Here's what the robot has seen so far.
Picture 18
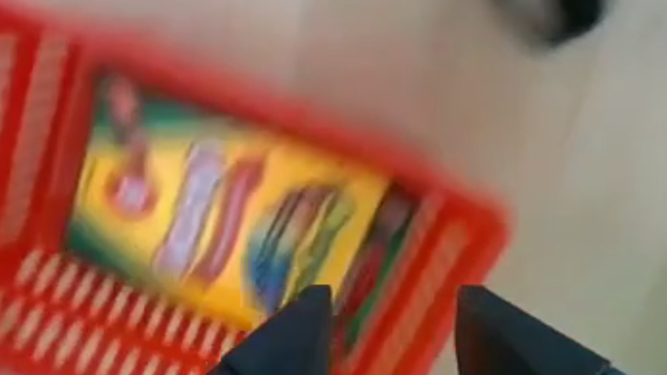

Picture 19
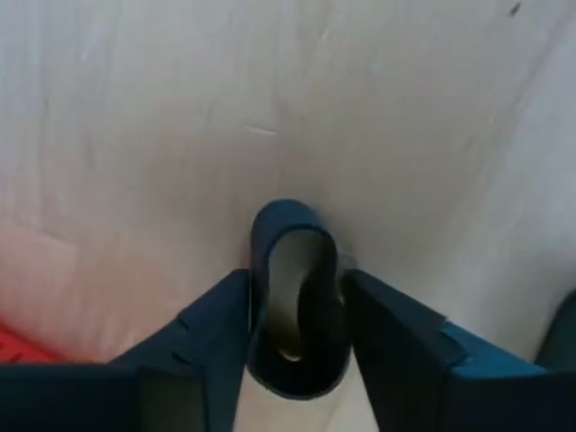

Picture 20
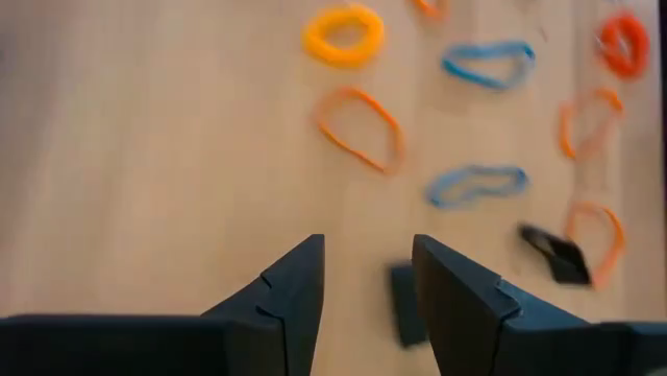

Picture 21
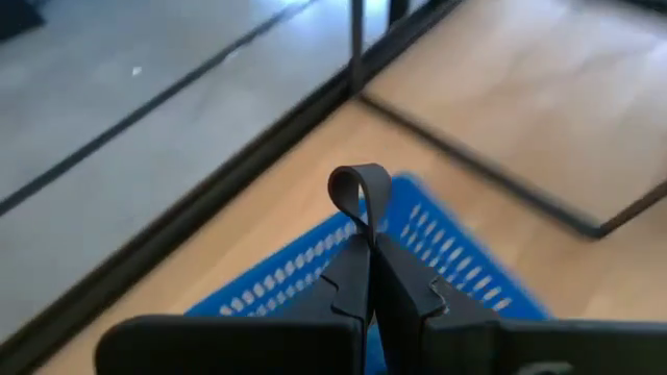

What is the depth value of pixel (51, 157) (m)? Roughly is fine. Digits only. 1.43
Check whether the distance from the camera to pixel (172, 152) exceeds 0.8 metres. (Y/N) Y
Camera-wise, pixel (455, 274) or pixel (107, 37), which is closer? pixel (455, 274)
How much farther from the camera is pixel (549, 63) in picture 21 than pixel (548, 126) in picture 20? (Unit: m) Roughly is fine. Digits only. 0.06
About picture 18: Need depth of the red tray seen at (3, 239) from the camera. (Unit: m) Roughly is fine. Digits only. 0.21
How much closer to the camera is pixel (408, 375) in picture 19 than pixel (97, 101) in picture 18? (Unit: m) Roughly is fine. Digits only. 0.14
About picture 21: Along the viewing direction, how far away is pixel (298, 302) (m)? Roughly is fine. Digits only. 0.06
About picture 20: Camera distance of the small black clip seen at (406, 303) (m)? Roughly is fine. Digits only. 0.22
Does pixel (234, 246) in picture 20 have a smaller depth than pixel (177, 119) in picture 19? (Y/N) N
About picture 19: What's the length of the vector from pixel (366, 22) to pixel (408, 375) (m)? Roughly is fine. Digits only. 0.07
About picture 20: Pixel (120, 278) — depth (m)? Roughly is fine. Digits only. 0.20
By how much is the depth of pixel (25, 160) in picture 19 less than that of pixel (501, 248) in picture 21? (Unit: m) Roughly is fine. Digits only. 0.14
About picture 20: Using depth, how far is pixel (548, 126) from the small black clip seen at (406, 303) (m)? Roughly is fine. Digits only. 0.19
